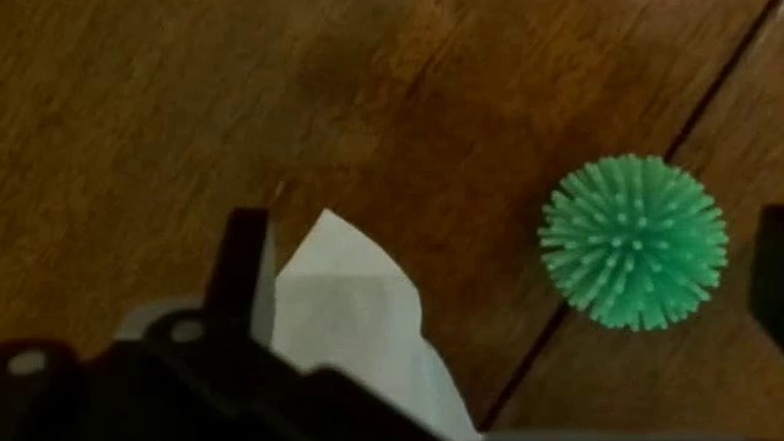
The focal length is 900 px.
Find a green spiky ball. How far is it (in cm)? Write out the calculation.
Pixel: (634, 238)
Opposite edges: (541, 242), (727, 242)
Apparent size = 727 − 541 = 186 px
Actual size ≈ 3.7 cm
Distance from the camera = focal length × actual size ÷ apparent size = 900 × 3.7 ÷ 186 = 17.9 cm
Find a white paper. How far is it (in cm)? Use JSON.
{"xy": [346, 297], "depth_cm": 21.8}
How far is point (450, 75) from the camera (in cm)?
21.5
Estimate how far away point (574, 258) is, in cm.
18.8
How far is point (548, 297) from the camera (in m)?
0.215
